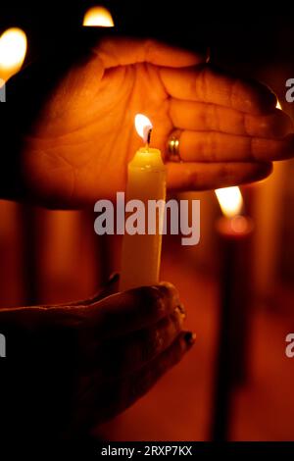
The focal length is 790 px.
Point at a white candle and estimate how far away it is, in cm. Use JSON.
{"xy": [143, 191], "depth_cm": 50.1}
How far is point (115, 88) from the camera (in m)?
0.605
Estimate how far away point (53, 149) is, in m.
0.627
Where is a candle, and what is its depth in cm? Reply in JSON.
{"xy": [231, 306], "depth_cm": 62.2}
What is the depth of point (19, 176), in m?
0.630
